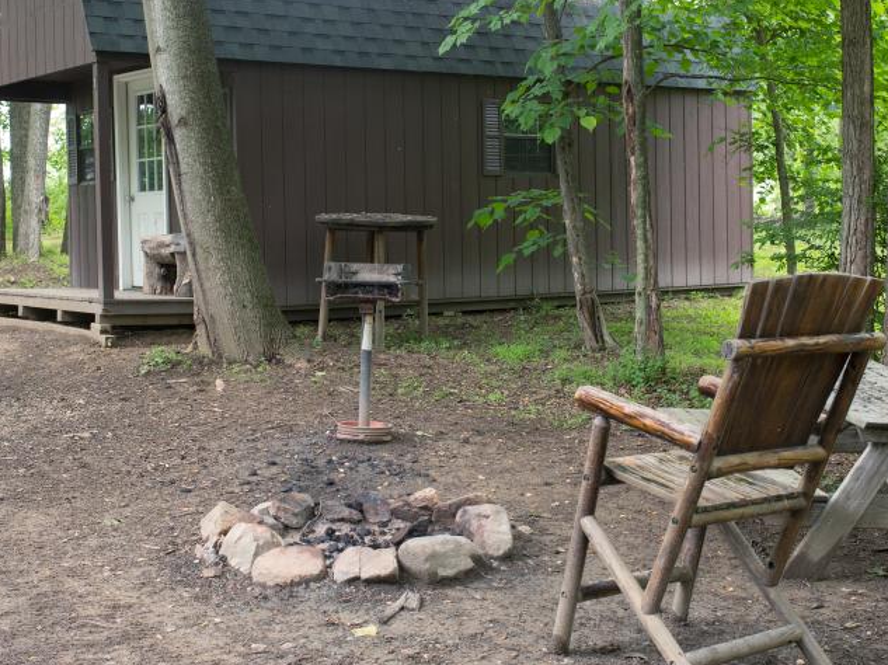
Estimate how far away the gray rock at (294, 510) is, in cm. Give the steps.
Edge pixels: (272, 507), (318, 507)
Actual size ≈ 20.3 cm
Apparent size = 318 − 272 = 46 px
Focal length ≈ 1130 px
Depth = focal length × actual size / apparent size = 1130 × 20.3 / 46 = 498.7 cm
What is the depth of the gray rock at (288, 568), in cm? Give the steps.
Edge pixels: (250, 571), (325, 559)
Actual size ≈ 29.6 cm
Apparent size = √((325 − 250)² + (571 − 559)²) = 76 px
Depth = focal length × actual size / apparent size = 1130 × 29.6 / 76 = 440.1 cm
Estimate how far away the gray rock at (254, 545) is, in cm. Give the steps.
Edge pixels: (226, 565), (270, 527)
Actual size ≈ 23.1 cm
Apparent size = √((270 − 226)² + (565 − 527)²) = 58 px
Depth = focal length × actual size / apparent size = 1130 × 23.1 / 58 = 450.1 cm
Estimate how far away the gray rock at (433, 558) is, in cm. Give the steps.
Edge pixels: (398, 562), (478, 550)
Actual size ≈ 31.4 cm
Apparent size = √((478 − 398)² + (562 − 550)²) = 81 px
Depth = focal length × actual size / apparent size = 1130 × 31.4 / 81 = 438.0 cm
